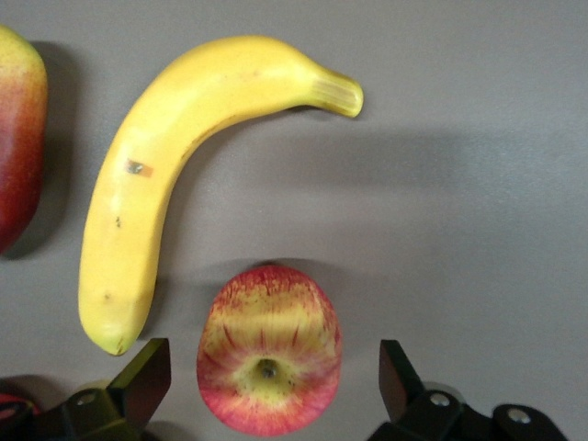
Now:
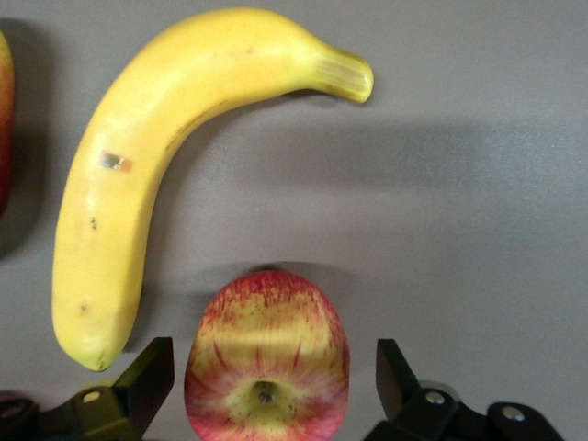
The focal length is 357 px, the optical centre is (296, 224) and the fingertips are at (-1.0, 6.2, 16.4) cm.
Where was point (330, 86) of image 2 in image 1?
[325, 103]
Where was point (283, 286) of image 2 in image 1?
[283, 278]
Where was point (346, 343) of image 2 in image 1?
[338, 327]
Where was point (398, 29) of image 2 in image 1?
[386, 52]
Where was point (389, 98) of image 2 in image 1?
[377, 113]
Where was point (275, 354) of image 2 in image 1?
[277, 335]
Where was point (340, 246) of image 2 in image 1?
[334, 244]
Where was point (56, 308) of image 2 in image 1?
[82, 297]
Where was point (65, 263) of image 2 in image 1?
[92, 257]
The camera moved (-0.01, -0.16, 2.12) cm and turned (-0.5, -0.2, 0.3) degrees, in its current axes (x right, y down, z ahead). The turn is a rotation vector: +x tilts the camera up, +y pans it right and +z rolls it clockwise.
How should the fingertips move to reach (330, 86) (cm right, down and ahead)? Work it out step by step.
Same point in image 1: (325, 103)
Lens distortion: small
Corrected for the turn = (325, 103) rotated by (0.5, 0.2, -0.3) degrees = (326, 99)
Shift in y = 99 - 86 = 13 px
Pixels from centre = 99 - 224 = -125 px
Depth = (focal length * move down - pixels from centre * move ahead) / shift = (357 * (-0.16) - (-125) * 2.12) / 13 = (-57.12 - (-265)) / 13 = 207.88 / 13 = 16.0 cm
Right of the camera = (x - centre x) * depth / focal length = (330 - 296) * 16.0 / 357 = 1.5 cm
Down from the camera = (y - centre y) * depth / focal length = (86 - 224) * 16.0 / 357 = -6.2 cm
From the fingertips = (right, down, depth) - fingertips = (1.5, -6.2, 16.0) - (-1.0, 6.2, 16.4) = (2.5, -12.4, -0.4) cm
Between the fingers? no
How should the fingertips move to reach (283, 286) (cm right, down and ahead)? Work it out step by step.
Same point in image 1: (283, 278)
Lens distortion: small
Corrected for the turn = (283, 278) rotated by (0.5, 0.2, -0.3) degrees = (285, 275)
Shift in y = 275 - 286 = -11 px
Pixels from centre = 275 - 224 = 51 px
Depth = (focal length * move down - pixels from centre * move ahead) / shift = (357 * (-0.16) - 51 * 2.12) / (-11) = (-57.12 - 108.12) / (-11) = -165.24 / (-11) = 15.0 cm
Right of the camera = (x - centre x) * depth / focal length = (283 - 296) * 15.0 / 357 = -0.5 cm
Down from the camera = (y - centre y) * depth / focal length = (286 - 224) * 15.0 / 357 = 2.6 cm
From the fingertips = (right, down, depth) - fingertips = (-0.5, 2.6, 15.0) - (-1.0, 6.2, 16.4) = (0.5, -3.6, -1.4) cm
Between the fingers? no
